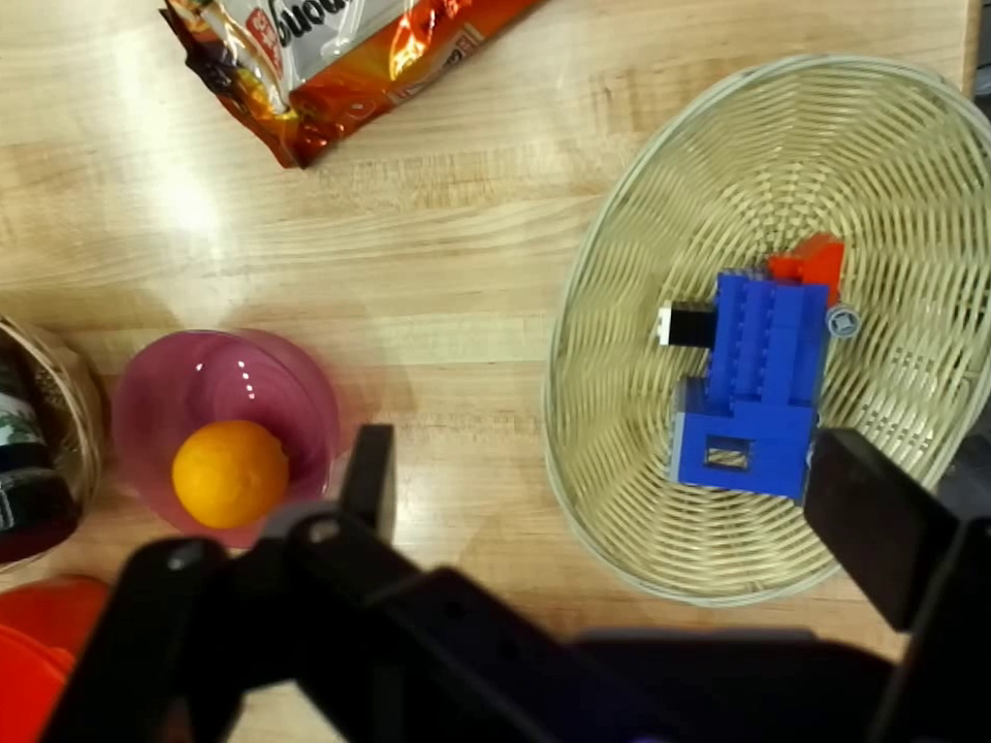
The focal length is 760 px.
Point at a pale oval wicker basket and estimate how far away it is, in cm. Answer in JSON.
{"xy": [625, 341], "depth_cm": 34.3}
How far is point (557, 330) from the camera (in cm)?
30.9
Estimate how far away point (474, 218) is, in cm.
36.1
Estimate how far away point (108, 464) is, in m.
0.456
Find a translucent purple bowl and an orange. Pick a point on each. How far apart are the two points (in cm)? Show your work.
Translucent purple bowl: at (248, 376), depth ≈ 41.4 cm
Orange: at (229, 476), depth ≈ 36.3 cm
Difference in the image plane ≈ 4.8 cm
Depth difference = 41.4 - 36.3 = 5.1 cm
Distance = √(difference in the image plane² + depth difference²) = √(4.8² + 5.1²) = 7.0 cm
